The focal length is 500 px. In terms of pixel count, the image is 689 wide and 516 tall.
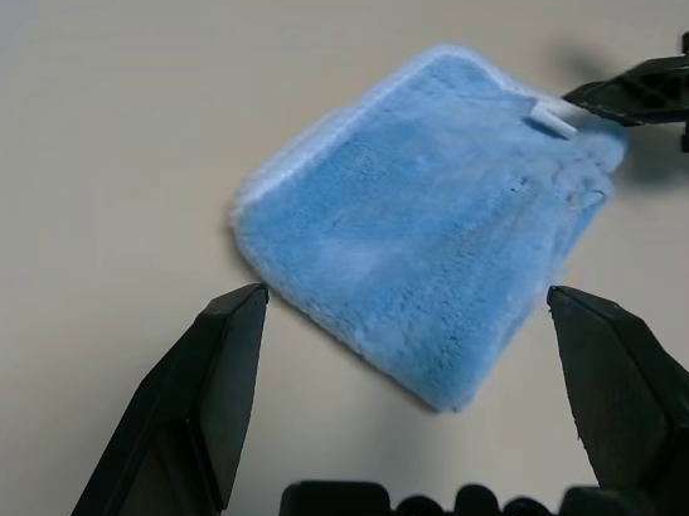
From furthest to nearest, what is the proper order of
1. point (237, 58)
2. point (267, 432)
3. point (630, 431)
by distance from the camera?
point (237, 58) > point (267, 432) > point (630, 431)

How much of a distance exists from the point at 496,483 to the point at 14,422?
15.0cm

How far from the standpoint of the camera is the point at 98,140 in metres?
0.21

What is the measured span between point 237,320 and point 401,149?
0.15 meters

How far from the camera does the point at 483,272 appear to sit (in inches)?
7.49

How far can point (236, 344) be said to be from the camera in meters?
0.10

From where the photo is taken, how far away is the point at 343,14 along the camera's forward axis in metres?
0.30

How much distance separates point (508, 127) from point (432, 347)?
130 mm

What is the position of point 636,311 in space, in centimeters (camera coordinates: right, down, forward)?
(13.2, 2.4, 21.9)

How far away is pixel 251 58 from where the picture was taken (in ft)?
0.85

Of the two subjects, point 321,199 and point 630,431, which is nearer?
point 630,431

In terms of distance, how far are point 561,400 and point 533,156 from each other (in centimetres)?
11.2

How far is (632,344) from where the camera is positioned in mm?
85

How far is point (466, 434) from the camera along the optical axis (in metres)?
0.17

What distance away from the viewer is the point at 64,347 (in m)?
0.16

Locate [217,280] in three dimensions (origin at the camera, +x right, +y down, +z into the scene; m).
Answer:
(-0.046, 0.008, 0.183)

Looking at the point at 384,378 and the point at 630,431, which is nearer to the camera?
the point at 630,431

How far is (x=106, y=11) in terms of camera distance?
0.26 m

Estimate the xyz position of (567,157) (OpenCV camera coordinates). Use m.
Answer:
(0.107, -0.048, 0.233)

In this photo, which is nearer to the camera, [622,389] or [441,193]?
[622,389]

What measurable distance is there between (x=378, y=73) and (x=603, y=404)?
22.4 cm

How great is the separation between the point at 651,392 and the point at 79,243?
0.18 metres

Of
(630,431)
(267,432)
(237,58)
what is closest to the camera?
(630,431)
